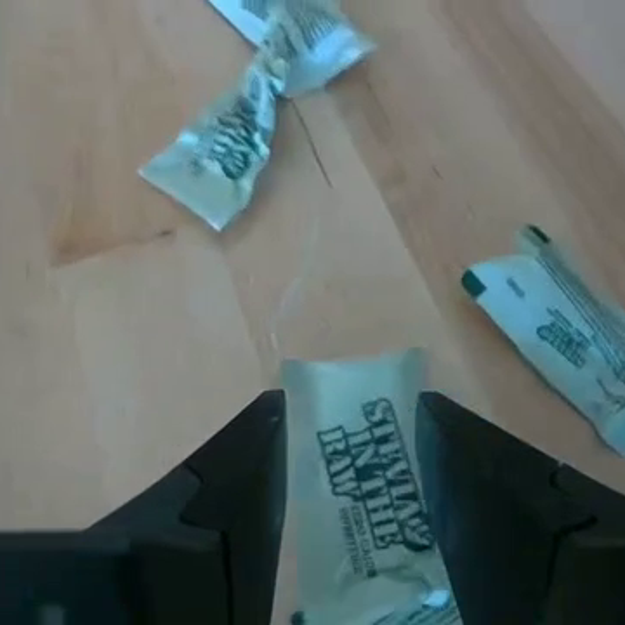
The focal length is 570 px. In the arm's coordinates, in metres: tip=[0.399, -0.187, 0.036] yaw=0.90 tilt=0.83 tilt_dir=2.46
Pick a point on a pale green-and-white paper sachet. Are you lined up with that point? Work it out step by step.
Pale green-and-white paper sachet: pixel (360, 469)
Spot straight below the gripper: (346, 442)
Gap right in the picture ~ 0.003 m
Gap up in the picture ~ -0.007 m
Picture right, in the arm's axes = (cos(yaw), sin(yaw)) = (cos(0.90), sin(0.90)) = (0.622, 0.783)
Picture up, in the arm's axes = (-sin(yaw), cos(yaw)) = (-0.783, 0.622)
Move = gap right * picture right + gap up * picture up = 0.003 * (0.622, 0.783) + (-0.007) * (-0.783, 0.622) = (0.007, -0.002) m
Target = tip + move = (0.399, -0.187) + (0.007, -0.002) = (0.406, -0.189) m
Length of the move = sqrt(0.007**2 + (-0.002)**2) = 0.007 m
Lined up (within 0.02 m)? 0.007 < 0.02, so yes
